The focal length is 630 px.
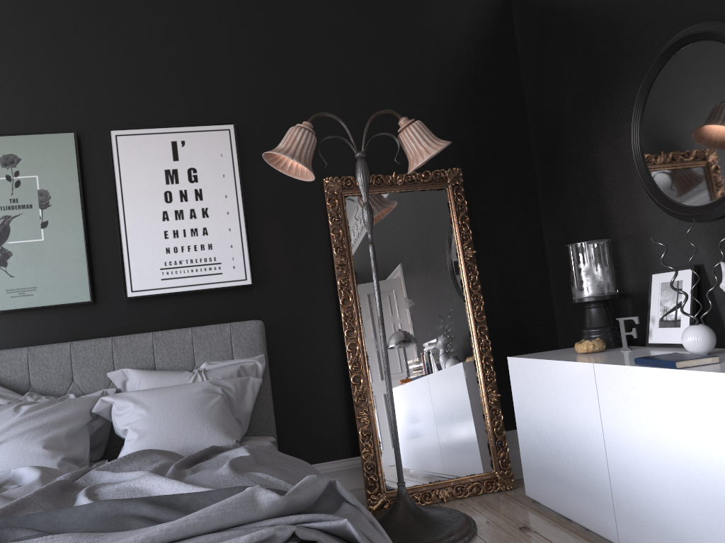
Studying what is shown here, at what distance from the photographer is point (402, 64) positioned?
4420 mm

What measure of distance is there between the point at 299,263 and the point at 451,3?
221 cm

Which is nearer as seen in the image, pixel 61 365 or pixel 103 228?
pixel 61 365

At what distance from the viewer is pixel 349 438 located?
4.13m

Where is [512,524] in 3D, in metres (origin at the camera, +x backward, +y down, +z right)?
(-3.45, 1.32, 0.83)

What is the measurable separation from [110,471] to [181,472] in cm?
29

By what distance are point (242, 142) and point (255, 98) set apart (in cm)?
32

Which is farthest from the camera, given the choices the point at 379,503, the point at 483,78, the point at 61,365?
the point at 483,78

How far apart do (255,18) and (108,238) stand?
1761 millimetres

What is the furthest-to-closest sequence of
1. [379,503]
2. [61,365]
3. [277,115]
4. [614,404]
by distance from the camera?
1. [277,115]
2. [379,503]
3. [61,365]
4. [614,404]

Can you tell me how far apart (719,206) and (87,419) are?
3.29m

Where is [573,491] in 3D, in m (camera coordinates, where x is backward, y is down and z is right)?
(-3.24, 1.07, 1.09)

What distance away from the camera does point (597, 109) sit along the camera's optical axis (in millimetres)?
3771

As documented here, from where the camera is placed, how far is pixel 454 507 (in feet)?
12.7

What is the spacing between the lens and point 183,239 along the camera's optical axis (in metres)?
3.96

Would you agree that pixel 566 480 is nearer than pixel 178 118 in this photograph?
Yes

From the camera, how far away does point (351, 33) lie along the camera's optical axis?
436 cm

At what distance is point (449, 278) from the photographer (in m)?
4.27

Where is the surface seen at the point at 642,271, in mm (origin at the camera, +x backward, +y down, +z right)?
(-3527, -73, 1573)

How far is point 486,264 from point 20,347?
9.99 feet

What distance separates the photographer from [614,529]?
291cm

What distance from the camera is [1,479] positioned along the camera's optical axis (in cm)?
269

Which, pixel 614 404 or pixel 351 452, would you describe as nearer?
pixel 614 404
